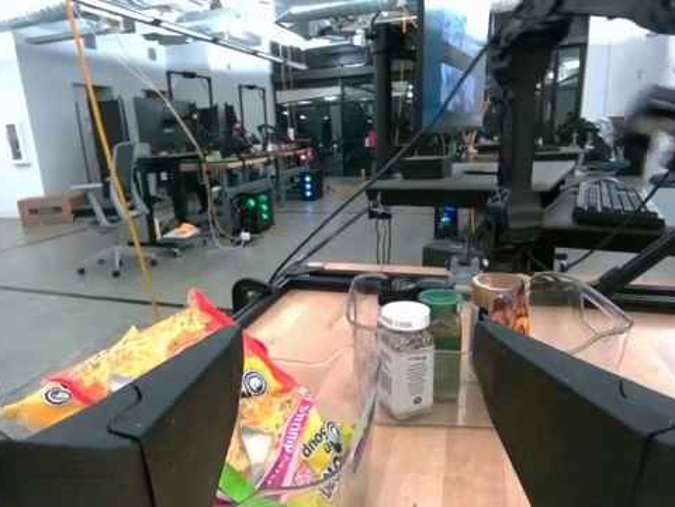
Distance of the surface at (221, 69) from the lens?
Around 552 cm

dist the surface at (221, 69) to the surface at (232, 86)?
Around 23 cm

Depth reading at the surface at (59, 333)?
Around 255 cm

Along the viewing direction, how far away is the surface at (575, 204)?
Around 93 cm

